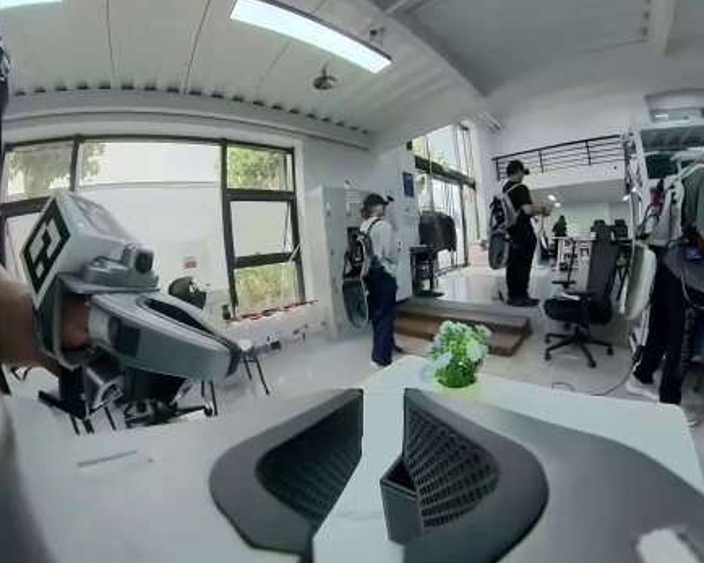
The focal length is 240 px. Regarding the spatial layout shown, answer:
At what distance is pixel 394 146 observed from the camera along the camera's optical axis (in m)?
3.24

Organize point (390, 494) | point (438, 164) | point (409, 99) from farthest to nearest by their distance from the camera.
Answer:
1. point (438, 164)
2. point (409, 99)
3. point (390, 494)

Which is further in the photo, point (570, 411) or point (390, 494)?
point (570, 411)

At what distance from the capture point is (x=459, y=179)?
456.5 cm

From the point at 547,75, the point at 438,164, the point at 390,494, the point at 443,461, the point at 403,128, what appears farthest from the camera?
the point at 438,164

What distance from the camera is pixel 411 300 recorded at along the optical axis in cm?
338.2

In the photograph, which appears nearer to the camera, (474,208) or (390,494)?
(390,494)

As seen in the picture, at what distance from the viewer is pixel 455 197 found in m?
4.70

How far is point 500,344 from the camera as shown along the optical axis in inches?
76.92

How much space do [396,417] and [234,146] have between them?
336.8 cm

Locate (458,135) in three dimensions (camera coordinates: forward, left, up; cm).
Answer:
(442.6, -221.8, 315.6)

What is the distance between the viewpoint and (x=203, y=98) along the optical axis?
2066 mm

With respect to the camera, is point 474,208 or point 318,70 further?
point 474,208

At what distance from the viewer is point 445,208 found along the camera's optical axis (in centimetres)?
461.5

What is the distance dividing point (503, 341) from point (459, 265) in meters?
3.27

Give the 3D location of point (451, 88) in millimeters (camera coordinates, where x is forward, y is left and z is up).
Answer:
(2204, -1094, 2242)

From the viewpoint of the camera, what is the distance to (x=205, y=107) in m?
2.10

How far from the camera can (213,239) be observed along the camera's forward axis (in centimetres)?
270.6

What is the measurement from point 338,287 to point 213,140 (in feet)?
7.73

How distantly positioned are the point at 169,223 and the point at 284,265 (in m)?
1.49

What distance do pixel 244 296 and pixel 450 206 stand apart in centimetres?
417.1

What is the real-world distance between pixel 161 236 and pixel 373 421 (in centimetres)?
299.1

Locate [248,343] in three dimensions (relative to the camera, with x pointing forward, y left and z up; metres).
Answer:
(1.923, 0.843, -0.500)
